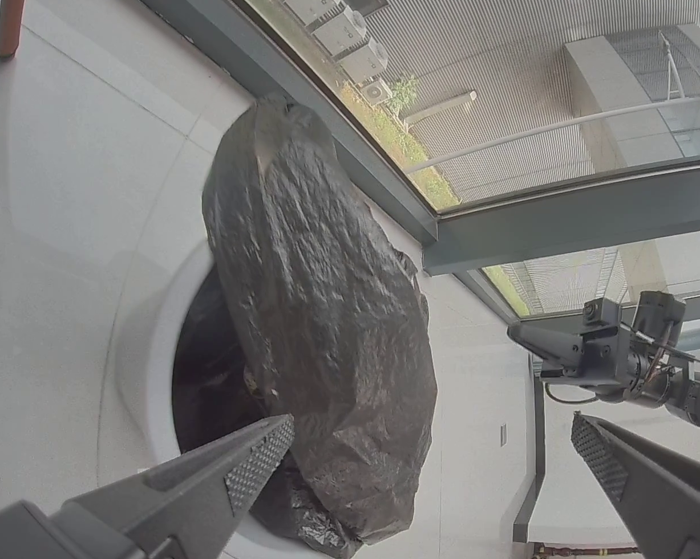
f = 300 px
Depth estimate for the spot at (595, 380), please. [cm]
20.5 centimeters.
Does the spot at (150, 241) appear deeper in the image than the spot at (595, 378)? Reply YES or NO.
YES.
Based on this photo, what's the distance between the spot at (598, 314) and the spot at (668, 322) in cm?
8.9 centimeters.
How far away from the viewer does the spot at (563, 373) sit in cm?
22.7 centimeters.
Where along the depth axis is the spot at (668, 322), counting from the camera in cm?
18.9 centimeters.
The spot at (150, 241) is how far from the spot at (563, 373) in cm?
45.6 centimeters.
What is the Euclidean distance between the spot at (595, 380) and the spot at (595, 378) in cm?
0.3 centimeters.
